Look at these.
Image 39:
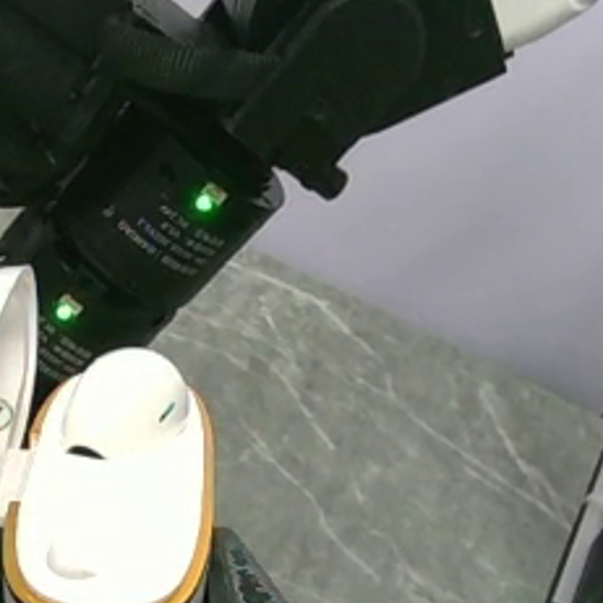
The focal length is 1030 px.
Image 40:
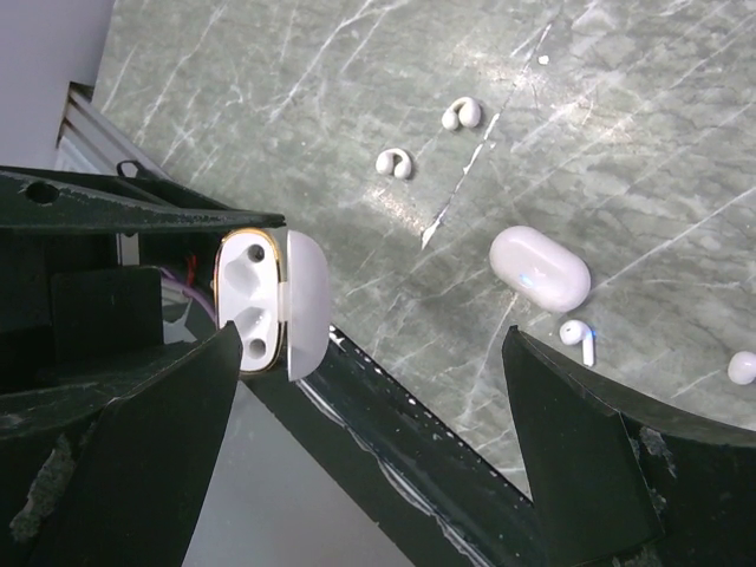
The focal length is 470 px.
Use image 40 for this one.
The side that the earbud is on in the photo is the right.
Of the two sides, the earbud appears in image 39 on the left.
